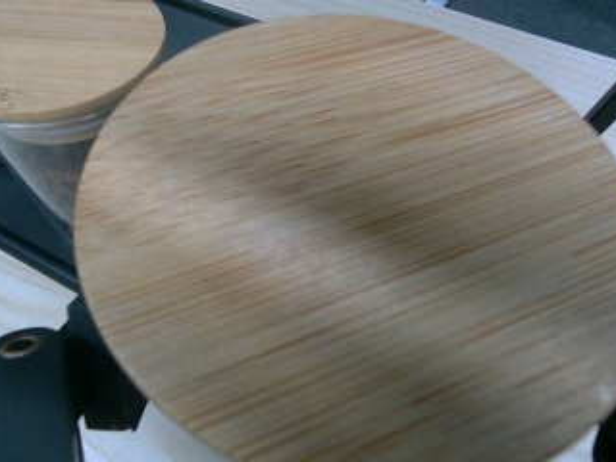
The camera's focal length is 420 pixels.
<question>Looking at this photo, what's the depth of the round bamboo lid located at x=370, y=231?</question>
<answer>6.4 centimeters</answer>
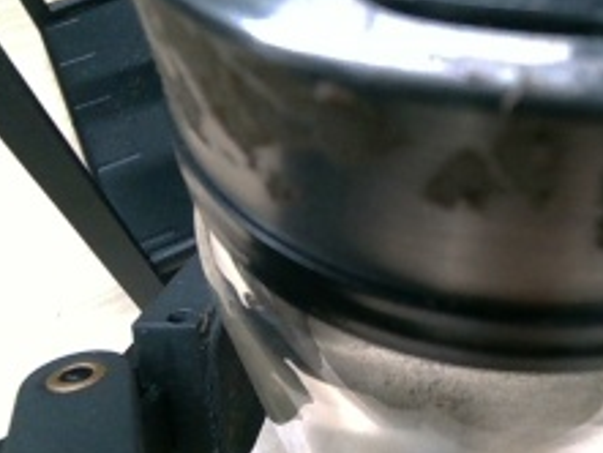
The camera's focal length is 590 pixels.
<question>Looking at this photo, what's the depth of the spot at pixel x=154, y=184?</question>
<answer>22.9 centimeters</answer>
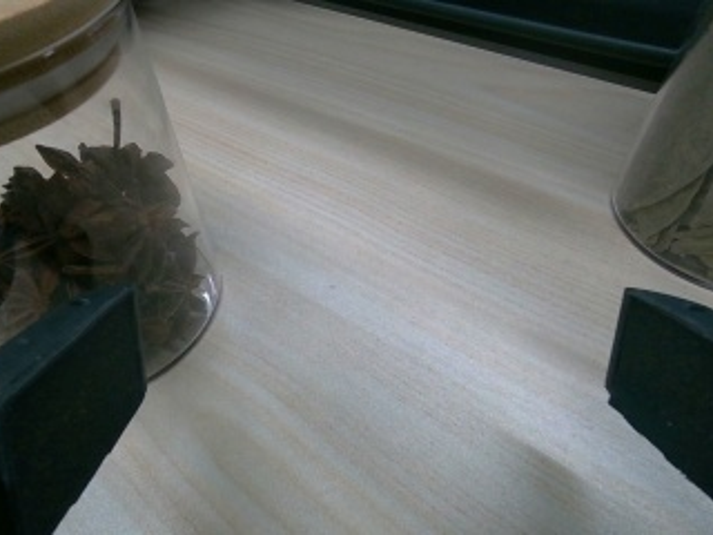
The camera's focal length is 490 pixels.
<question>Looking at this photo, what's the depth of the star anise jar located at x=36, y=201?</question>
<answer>7.7 centimeters</answer>
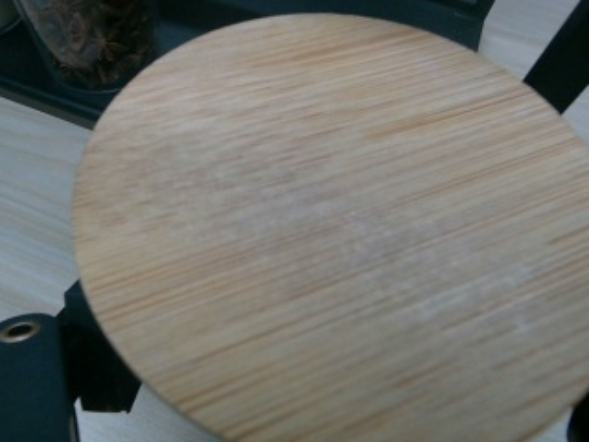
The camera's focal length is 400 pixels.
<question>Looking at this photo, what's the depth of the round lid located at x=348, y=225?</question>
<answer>6.1 centimeters</answer>
